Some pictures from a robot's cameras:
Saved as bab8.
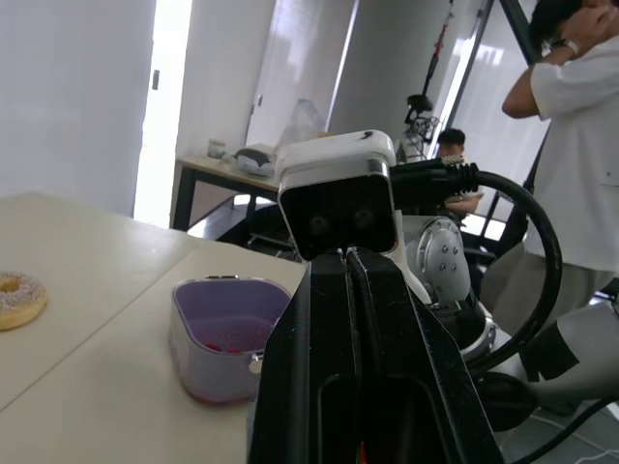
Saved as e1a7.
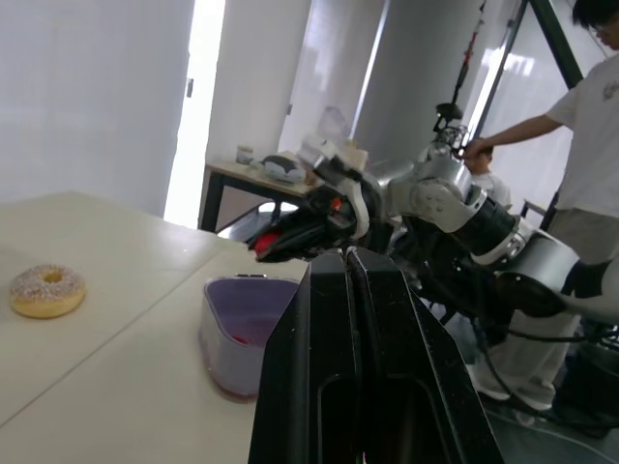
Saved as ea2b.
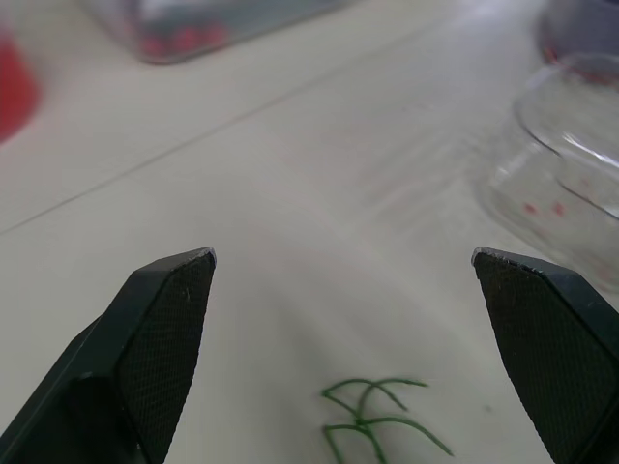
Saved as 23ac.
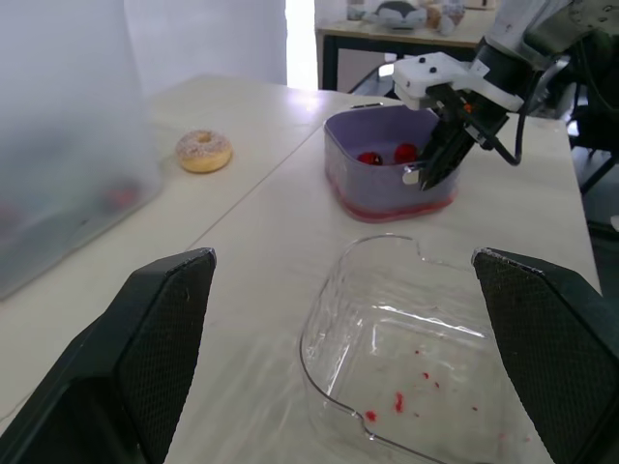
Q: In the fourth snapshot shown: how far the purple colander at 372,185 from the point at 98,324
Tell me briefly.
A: Around 352 mm.
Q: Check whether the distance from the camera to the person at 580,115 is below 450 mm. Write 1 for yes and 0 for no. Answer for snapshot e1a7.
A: 0
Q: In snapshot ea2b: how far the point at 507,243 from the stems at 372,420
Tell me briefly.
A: 158 mm
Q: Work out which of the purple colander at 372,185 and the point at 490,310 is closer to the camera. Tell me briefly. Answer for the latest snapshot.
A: Closer: the point at 490,310
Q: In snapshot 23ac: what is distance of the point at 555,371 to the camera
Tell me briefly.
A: 68 mm.
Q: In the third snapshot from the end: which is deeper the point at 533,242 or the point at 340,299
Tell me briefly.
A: The point at 533,242 sits farther back.
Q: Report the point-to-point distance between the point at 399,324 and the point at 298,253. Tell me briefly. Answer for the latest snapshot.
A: Just about 126 mm.
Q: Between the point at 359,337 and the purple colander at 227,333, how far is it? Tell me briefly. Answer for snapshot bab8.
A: Estimated: 438 mm.
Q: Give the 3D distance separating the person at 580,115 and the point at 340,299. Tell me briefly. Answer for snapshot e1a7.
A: Best guess: 1290 mm.
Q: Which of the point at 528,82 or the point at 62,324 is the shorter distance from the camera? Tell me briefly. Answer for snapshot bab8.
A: That's the point at 62,324.
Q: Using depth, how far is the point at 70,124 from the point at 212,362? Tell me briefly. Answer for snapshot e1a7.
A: About 775 mm, straight-line.
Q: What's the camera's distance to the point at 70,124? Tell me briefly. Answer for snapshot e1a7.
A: 878 mm.
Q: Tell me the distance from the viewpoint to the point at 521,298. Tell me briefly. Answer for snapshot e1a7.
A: About 366 mm from the camera.
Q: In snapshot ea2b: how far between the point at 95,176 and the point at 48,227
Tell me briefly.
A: Just about 53 mm.
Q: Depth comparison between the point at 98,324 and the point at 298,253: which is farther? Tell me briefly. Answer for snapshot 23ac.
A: The farther one is the point at 298,253.
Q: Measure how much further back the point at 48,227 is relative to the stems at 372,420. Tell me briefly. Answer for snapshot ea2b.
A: It's 66 mm farther away.
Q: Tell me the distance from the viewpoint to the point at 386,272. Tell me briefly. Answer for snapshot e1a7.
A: It's about 75 mm away.
